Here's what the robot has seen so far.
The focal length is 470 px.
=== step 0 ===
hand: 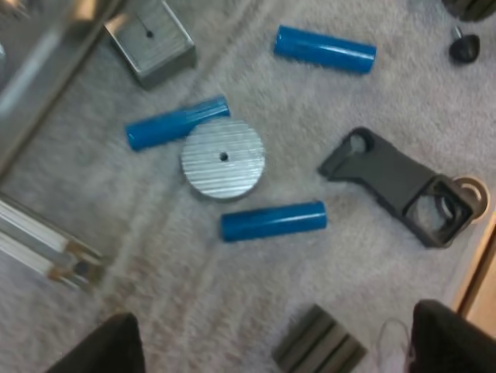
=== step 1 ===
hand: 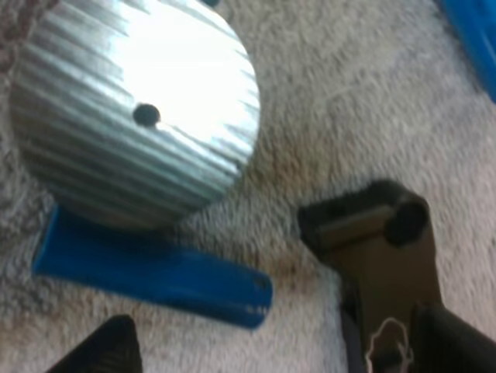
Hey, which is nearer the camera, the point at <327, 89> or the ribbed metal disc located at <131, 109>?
ribbed metal disc located at <131, 109>
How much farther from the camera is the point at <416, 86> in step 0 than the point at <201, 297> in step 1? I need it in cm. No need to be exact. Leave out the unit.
19
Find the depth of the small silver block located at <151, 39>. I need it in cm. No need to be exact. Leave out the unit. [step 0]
29
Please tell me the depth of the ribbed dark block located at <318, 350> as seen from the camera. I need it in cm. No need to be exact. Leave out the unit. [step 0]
26
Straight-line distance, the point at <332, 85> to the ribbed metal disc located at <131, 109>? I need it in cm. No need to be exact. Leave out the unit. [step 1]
6
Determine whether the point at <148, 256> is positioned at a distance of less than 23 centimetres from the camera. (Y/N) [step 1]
Y
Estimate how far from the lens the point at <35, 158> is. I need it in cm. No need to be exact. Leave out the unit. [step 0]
30
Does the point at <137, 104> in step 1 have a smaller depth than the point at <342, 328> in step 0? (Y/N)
Y
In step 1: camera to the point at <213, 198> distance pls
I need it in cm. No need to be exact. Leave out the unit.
11
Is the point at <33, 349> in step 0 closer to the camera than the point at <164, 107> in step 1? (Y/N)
N
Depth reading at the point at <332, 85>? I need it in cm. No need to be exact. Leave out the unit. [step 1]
14
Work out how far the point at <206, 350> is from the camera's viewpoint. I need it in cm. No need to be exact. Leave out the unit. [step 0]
29
